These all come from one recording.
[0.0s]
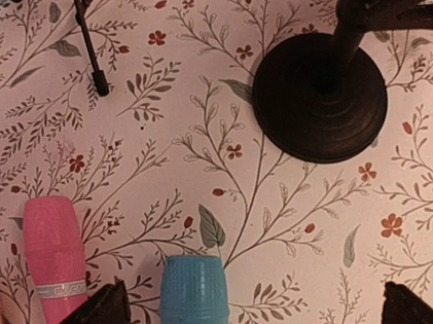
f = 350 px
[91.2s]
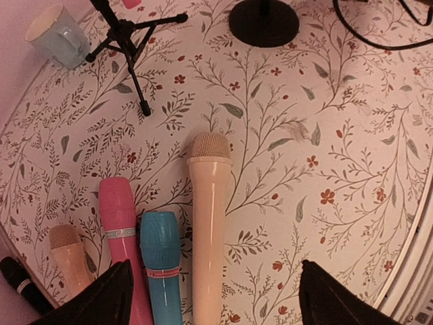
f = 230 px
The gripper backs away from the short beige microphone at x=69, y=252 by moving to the right.
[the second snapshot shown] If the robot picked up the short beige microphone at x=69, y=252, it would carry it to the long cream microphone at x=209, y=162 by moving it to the right in the frame.
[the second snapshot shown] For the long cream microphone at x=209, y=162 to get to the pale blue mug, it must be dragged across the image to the left.
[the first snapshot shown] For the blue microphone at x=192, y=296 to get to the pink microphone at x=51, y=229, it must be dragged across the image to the left.
